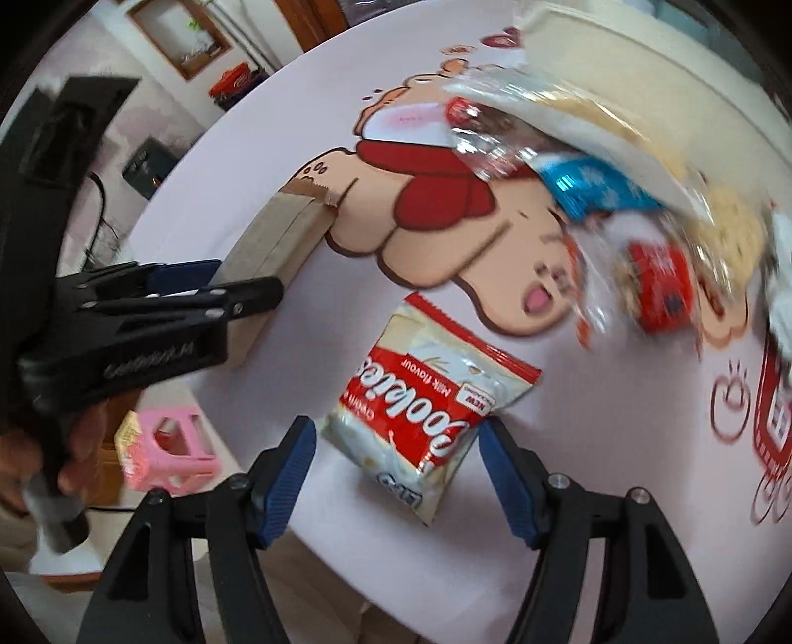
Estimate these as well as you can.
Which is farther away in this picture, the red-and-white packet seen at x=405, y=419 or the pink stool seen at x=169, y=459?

the pink stool

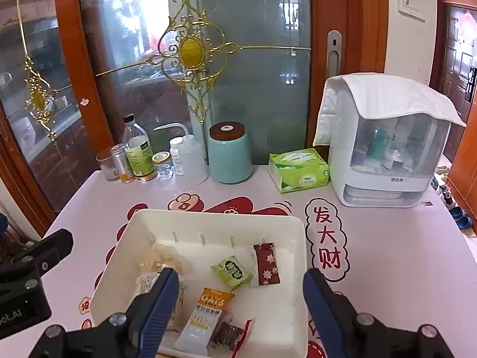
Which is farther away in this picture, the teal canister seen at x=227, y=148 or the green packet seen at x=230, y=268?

the teal canister

